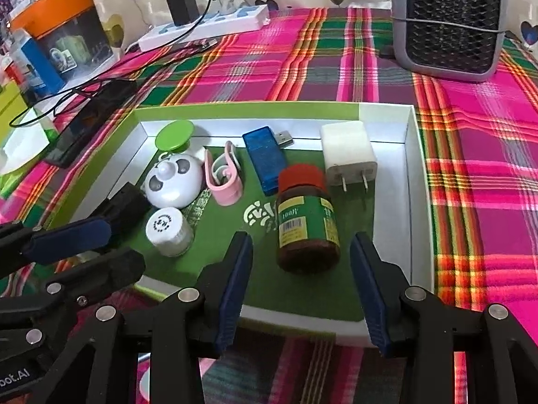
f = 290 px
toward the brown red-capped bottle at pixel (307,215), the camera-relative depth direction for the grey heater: closer
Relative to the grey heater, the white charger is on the left in the image.
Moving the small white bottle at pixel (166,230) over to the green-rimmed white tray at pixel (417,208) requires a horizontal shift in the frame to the right.
